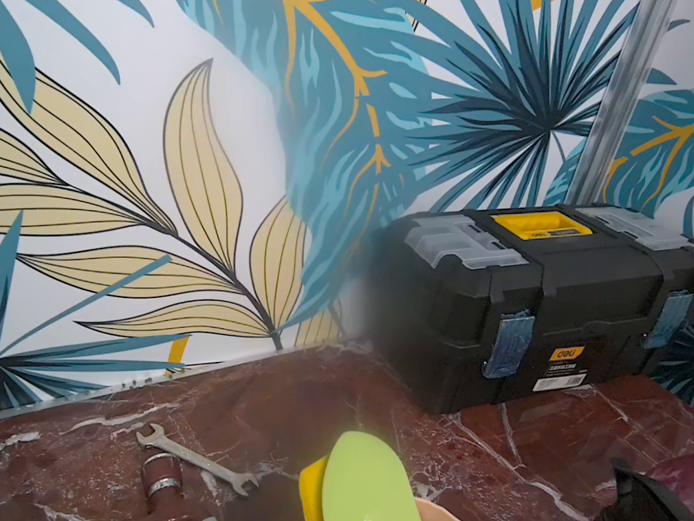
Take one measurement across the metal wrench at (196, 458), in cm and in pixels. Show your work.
Physical size ≈ 11.9 cm
Edges: (149, 435), (244, 483)
Size in the image = sqrt((244 - 149)^2 + (483 - 435)^2) = 106 px
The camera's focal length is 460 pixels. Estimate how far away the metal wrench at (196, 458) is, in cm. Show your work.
Depth = focal length * physical size / size in the image = 460 * 11.9 / 106 = 51.6 cm
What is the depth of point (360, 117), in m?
0.57
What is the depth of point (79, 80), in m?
0.43
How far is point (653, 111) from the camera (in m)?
0.68
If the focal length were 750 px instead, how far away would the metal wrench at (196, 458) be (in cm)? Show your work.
Depth = focal length * physical size / size in the image = 750 * 11.9 / 106 = 84.2 cm
